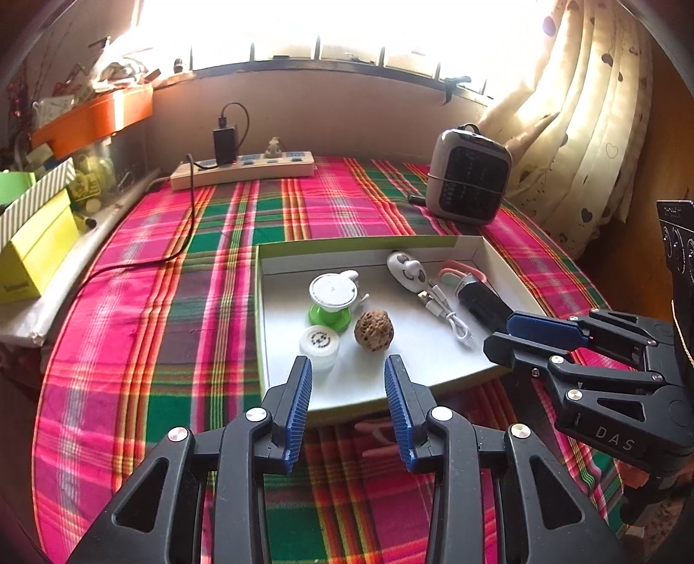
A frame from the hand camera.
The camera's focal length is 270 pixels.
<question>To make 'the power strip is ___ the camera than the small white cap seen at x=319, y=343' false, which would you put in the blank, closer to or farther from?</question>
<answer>Closer to.</answer>
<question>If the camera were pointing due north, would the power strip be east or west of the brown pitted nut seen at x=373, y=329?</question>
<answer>West.</answer>
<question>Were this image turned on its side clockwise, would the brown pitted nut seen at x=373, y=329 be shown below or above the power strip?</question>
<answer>Below.</answer>
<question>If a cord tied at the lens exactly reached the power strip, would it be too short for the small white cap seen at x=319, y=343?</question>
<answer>No.</answer>
